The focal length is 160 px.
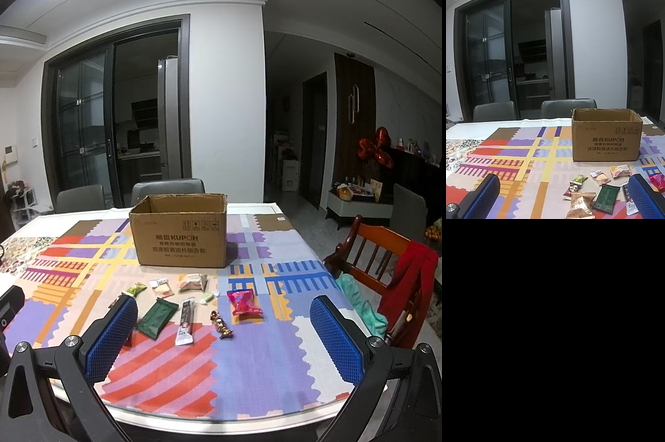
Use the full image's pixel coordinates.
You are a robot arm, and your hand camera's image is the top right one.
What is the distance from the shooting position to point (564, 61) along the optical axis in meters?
1.737

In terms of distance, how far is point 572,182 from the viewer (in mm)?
404

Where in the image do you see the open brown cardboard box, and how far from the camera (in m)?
[607, 136], 0.476 m

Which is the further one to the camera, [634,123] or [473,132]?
[473,132]

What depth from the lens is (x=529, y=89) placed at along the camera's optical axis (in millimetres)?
3854

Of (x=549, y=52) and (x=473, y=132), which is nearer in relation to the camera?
(x=473, y=132)

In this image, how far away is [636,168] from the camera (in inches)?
17.55

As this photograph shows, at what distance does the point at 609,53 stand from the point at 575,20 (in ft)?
1.741

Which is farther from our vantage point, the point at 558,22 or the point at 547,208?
the point at 558,22

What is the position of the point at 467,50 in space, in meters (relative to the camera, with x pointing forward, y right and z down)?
(1.844, -1.232, -0.864)

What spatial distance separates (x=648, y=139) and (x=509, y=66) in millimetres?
1703

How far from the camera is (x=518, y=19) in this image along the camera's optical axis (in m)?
3.314

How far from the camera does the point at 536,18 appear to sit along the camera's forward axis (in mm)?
3305

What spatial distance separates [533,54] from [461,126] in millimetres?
3214

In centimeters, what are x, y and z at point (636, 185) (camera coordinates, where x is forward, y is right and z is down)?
(9.0, 5.8, 5.3)

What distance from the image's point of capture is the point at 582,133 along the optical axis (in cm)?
49.0

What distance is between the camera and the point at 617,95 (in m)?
1.676

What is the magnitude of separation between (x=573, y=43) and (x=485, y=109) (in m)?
1.113
